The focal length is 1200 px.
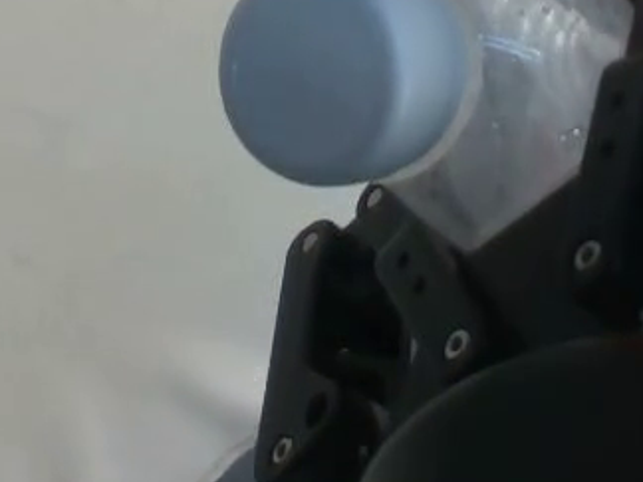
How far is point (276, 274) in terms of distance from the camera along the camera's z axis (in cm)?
75.9

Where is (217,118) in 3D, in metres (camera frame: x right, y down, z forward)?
(-0.052, -0.062, 0.604)

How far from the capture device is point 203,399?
824 millimetres

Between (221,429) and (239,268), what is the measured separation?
0.191 m

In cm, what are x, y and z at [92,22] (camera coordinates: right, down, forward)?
(-9.5, -9.1, 50.6)

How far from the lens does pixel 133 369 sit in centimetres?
74.4

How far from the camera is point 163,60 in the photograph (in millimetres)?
549

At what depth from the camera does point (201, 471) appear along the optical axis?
912 millimetres

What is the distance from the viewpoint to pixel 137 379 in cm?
75.4

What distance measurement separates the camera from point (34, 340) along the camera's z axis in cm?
65.7

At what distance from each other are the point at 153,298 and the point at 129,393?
0.307ft

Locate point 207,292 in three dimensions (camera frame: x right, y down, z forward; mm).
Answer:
(-68, 31, 725)

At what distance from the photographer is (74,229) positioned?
604 mm

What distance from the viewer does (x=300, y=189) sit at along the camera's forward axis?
697mm
